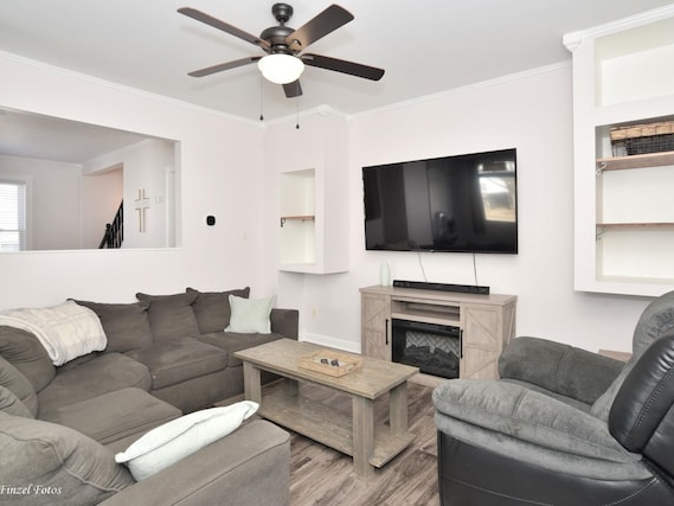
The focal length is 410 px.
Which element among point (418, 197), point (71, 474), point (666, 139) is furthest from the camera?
point (418, 197)

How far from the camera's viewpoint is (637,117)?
269 cm

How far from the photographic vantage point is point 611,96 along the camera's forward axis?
3096 mm

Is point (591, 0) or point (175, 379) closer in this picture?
point (591, 0)

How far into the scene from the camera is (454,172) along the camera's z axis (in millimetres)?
3778

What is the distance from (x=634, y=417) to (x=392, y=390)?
1.40 m

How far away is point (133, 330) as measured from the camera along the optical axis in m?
3.26

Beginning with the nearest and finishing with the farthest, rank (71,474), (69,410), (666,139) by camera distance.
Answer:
(71,474) < (69,410) < (666,139)

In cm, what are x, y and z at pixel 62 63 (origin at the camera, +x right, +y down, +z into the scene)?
(-217, -149, 322)

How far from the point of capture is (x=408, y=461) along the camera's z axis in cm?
243

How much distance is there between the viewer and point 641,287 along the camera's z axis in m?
2.74

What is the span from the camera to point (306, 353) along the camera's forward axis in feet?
9.49

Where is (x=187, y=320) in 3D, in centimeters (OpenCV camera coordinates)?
(-134, 61, 369)

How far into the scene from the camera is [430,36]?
2857 mm

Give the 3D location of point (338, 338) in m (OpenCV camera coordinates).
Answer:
(0.01, 0.99, 4.81)

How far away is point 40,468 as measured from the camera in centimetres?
98

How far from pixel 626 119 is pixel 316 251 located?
2.87 meters

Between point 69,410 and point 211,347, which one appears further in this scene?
point 211,347

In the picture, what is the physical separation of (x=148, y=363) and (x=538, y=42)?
3.61m

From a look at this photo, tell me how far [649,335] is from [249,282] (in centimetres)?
394

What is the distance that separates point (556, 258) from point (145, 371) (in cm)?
324

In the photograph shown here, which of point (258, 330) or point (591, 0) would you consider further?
point (258, 330)

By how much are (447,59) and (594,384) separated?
8.19 feet
